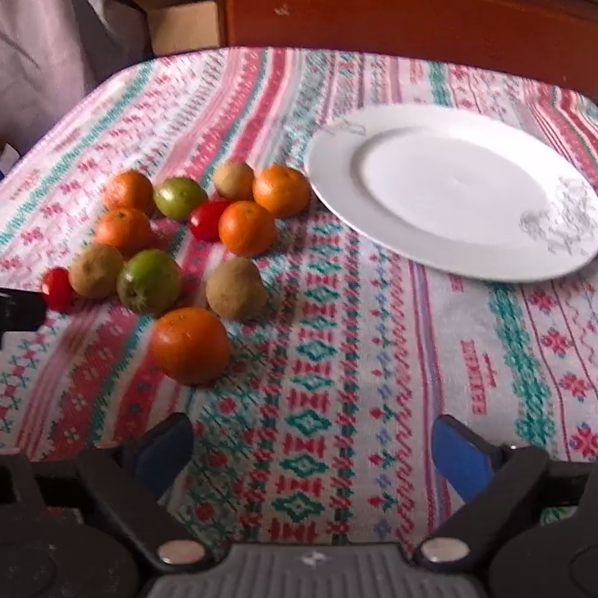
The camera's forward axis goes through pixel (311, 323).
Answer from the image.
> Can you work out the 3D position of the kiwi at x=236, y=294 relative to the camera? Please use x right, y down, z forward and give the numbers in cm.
(-3.3, -0.9, 19.3)
